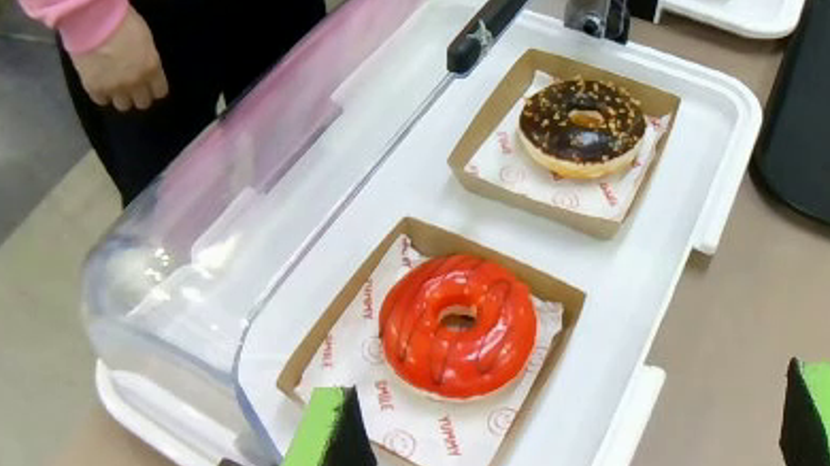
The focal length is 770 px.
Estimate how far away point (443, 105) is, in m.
0.604
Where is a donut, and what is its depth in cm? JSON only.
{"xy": [456, 320], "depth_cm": 45.6}
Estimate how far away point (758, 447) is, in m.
0.427
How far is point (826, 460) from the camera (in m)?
0.108
